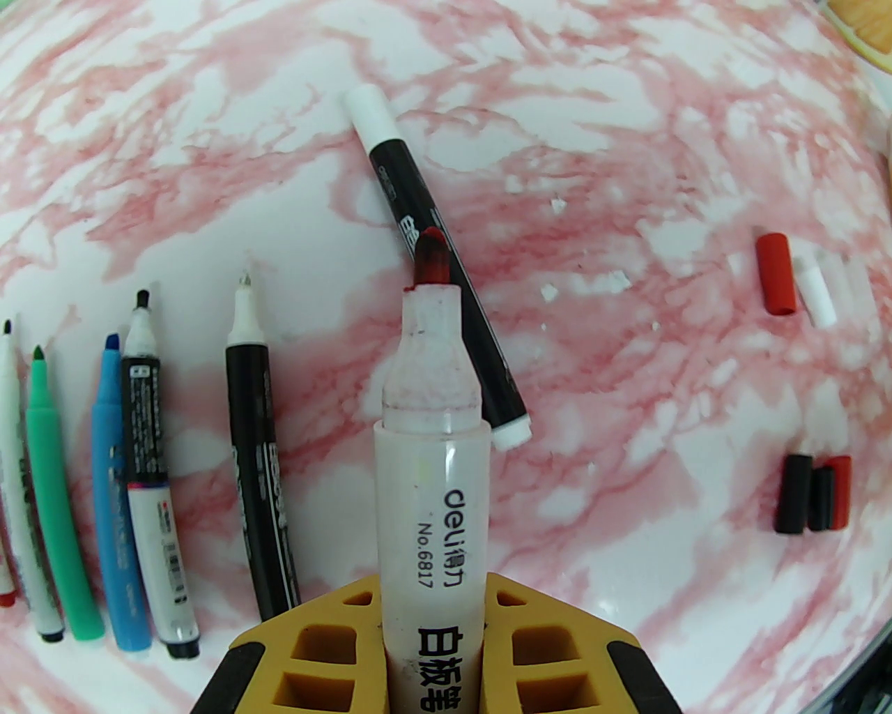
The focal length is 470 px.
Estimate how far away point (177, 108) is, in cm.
16.5
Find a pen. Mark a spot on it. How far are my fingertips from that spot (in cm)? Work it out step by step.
Where the fingertips would meet: at (407, 576), depth ≈ 9.2 cm
Pen: at (428, 488), depth ≈ 5.8 cm
Forward = object depth - fingertip depth = 5.8 - 9.2 = -3.4 cm
Right of the fingertips ≈ 0.5 cm
Down from the fingertips ≈ -2.9 cm
Straight-line distance = sqrt(forward^2 + right^2 + down^2) = sqrt((-3.4)^2 + 0.5^2 + (-2.9)^2) = 4.5 cm
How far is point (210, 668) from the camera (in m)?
0.13
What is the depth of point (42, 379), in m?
0.13
